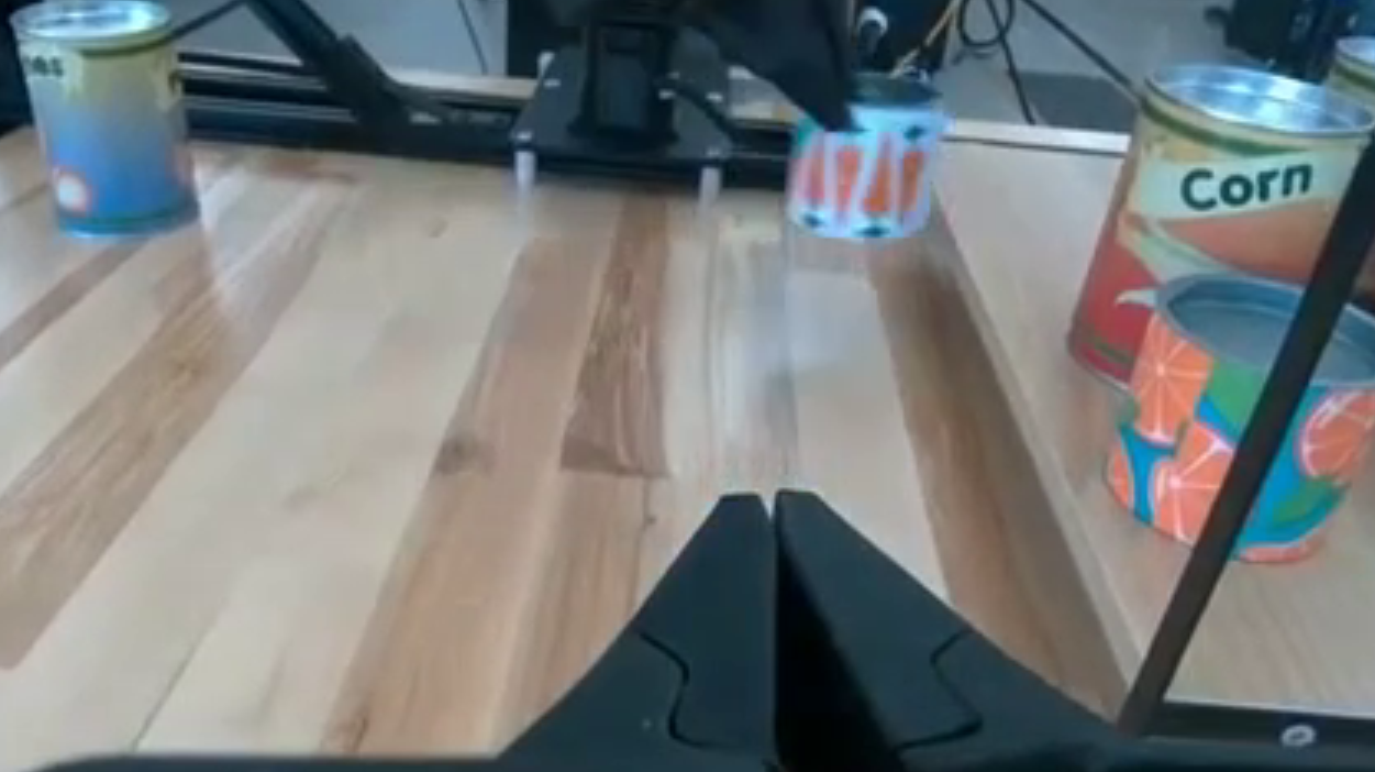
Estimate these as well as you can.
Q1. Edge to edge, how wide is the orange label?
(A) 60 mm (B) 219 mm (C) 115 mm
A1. A

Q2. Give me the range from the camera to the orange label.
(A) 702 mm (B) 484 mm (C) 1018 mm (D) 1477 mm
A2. B

